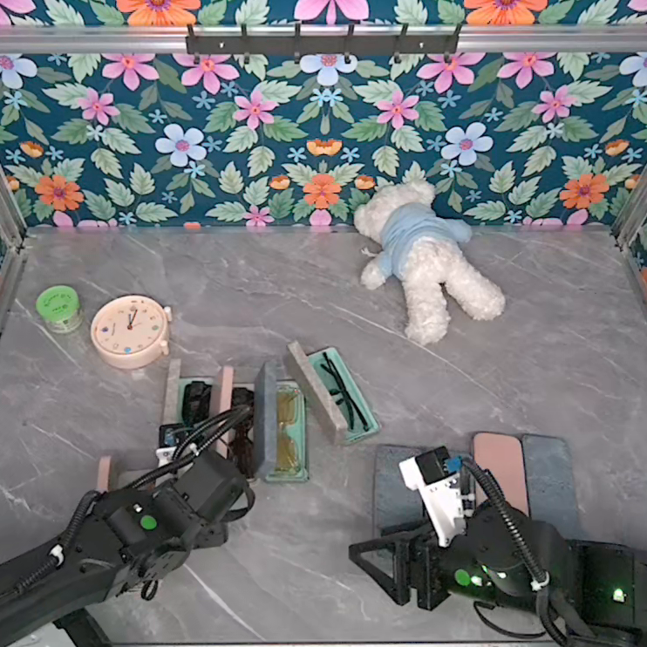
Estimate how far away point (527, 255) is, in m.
1.19
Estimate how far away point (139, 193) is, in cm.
120.1
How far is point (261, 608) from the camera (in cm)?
81.3
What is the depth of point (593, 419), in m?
0.98
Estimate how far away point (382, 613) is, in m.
0.81
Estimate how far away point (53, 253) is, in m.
1.22
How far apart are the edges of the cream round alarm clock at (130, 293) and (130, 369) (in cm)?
13.2
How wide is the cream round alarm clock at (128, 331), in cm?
13.1
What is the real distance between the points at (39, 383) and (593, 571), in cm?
81.1
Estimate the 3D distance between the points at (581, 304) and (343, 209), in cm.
45.8
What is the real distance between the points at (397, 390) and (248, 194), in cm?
46.1
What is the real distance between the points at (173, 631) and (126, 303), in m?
0.51
